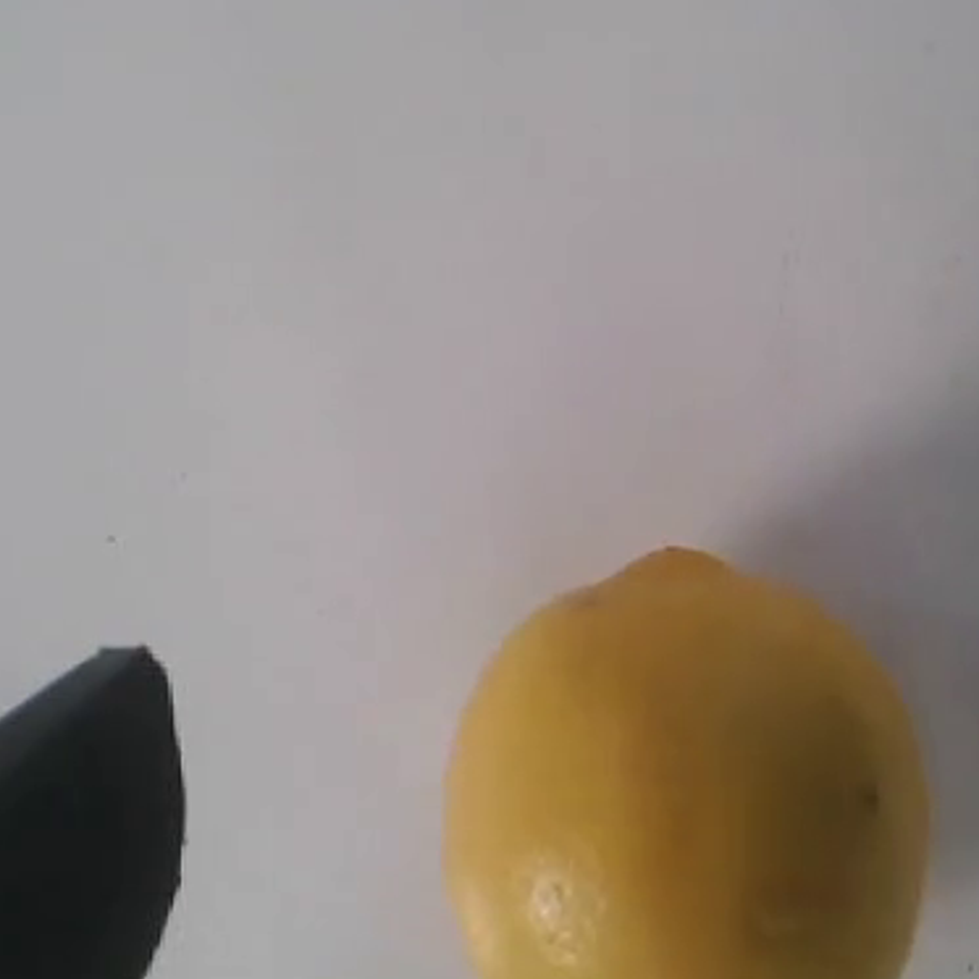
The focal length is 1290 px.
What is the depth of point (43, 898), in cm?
9.4
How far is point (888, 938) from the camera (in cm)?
14.5
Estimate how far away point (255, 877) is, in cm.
19.3
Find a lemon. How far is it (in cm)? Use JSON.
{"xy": [688, 807], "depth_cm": 13.7}
